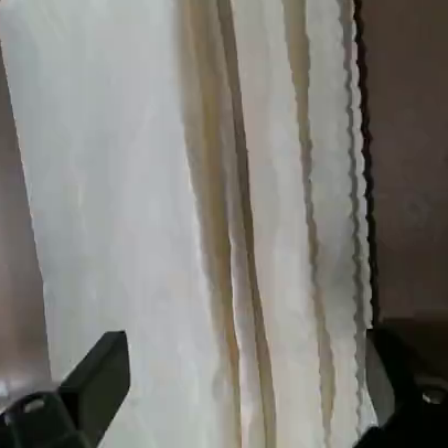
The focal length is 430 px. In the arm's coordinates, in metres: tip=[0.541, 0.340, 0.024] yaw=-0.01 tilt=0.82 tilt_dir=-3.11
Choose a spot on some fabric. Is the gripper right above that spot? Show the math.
Fabric: pixel (178, 50)
Spot straight below the gripper: (284, 319)
Error right in the image ≈ -0.060 m
Error up in the image ≈ 0.109 m
Image right, in the arm's axes = (cos(yaw), sin(yaw)) = (cos(-0.01), sin(-0.01)) = (1.000, -0.010)
Image up, in the arm's axes = (-sin(yaw), cos(yaw)) = (0.010, 1.000)
Move = error right × image right + error up × image up = -0.060 × (1.000, -0.010) + 0.109 × (0.010, 1.000) = (-0.059, 0.110) m
Target = tip + move = (0.541, 0.340) + (-0.059, 0.110) = (0.482, 0.450) m
Length of the move = √((-0.059)² + 0.110²) = 0.125 m
Lined up (within 0.02 m)? 0.125 ≥ 0.02, so no
